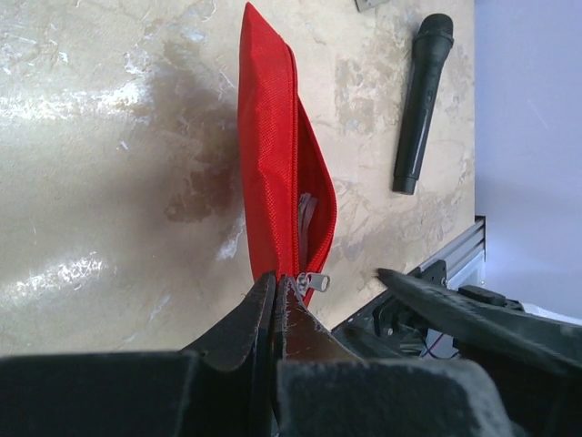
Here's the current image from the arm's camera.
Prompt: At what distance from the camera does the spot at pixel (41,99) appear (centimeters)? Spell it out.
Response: Twenty centimetres

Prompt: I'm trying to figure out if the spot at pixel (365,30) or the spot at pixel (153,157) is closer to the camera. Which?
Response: The spot at pixel (153,157)

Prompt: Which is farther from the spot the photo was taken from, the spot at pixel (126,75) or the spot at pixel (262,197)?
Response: The spot at pixel (126,75)

